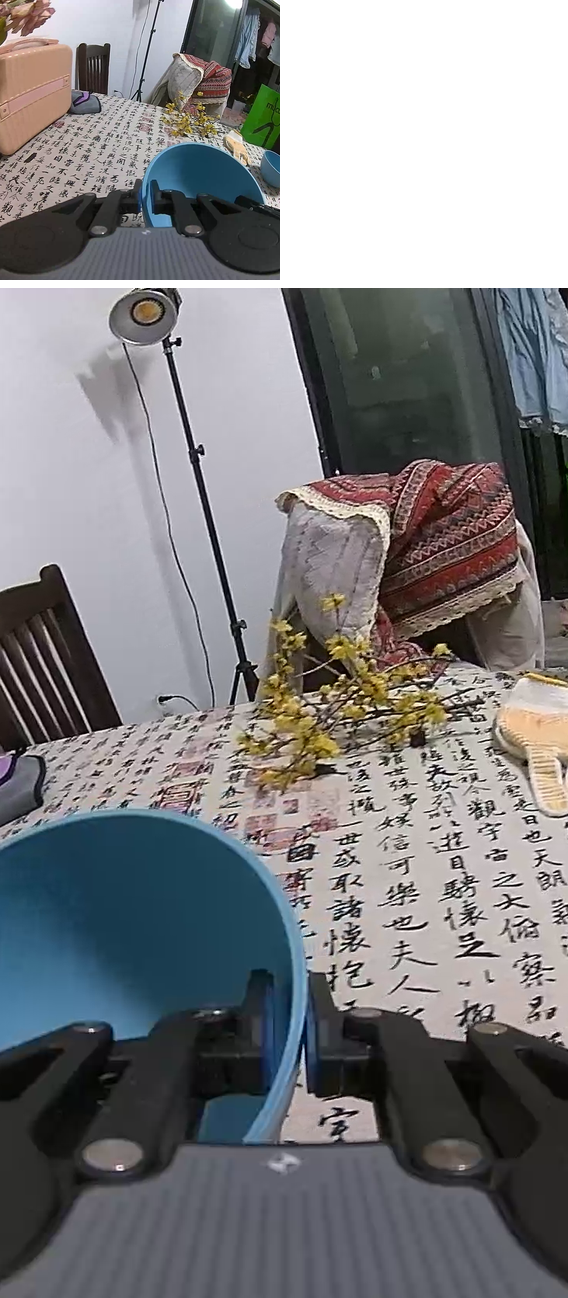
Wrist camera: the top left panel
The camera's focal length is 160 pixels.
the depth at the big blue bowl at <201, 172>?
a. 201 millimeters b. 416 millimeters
a.
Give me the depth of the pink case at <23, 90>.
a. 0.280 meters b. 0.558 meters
a.
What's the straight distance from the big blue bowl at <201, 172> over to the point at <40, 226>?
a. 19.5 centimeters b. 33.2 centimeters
a.
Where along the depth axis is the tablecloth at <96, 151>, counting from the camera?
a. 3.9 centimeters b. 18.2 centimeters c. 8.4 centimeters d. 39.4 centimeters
d.
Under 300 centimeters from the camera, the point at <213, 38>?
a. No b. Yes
b.
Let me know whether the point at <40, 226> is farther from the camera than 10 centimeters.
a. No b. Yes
a.
